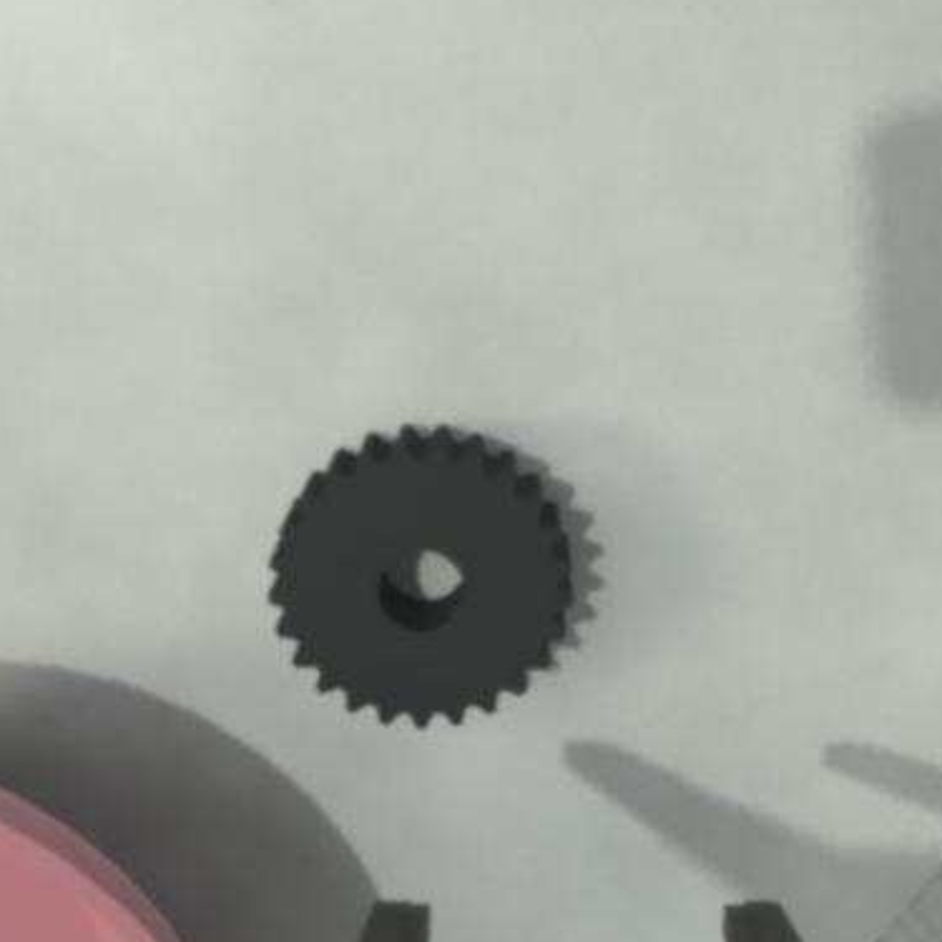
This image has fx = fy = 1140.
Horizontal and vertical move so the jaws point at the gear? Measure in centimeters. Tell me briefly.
That's 2.2 cm left and 1.4 cm up.
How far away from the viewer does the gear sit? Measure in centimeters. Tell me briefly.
The depth is 15.8 cm.
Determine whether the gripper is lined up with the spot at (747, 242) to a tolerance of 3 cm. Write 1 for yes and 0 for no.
0
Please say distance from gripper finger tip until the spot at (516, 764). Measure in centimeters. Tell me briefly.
Around 4.9 cm to the spot at (516, 764).
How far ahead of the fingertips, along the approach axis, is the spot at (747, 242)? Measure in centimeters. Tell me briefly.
Something like 5.0 cm.
